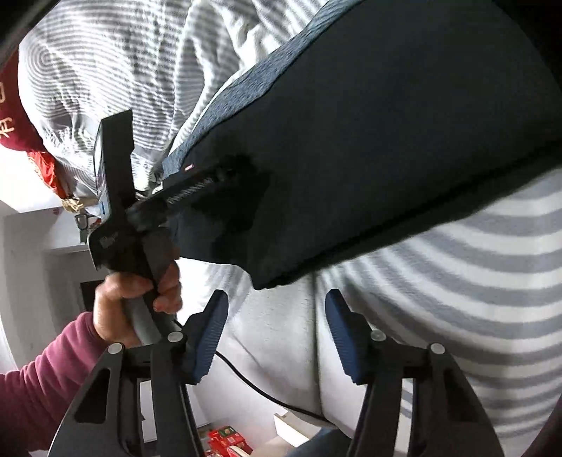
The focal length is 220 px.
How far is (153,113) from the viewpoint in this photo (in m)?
0.33

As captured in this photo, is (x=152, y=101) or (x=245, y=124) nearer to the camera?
(x=245, y=124)

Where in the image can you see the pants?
[386,141]

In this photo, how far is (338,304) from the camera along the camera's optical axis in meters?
0.10

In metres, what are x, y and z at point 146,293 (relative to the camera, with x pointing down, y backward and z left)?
(0.048, -0.157, 0.113)

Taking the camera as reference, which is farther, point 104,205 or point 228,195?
point 228,195

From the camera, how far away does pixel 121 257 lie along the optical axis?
0.14 meters

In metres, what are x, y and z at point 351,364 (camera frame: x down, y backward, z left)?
(0.047, -0.068, -0.027)

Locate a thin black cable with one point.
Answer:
(253,383)

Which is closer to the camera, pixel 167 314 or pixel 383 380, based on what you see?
pixel 383 380

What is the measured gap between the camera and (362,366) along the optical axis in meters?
0.06

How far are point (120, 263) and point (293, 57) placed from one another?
0.21 m

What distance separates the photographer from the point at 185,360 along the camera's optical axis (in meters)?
0.06

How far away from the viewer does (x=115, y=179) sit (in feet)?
0.40

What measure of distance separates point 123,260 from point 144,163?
1.523ft

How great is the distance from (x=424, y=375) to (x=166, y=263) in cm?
19.8

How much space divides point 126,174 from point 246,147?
4.01 inches

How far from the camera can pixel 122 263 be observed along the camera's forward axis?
0.14 meters

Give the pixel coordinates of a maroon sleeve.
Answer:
(42, 386)

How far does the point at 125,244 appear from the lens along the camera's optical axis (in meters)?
0.13
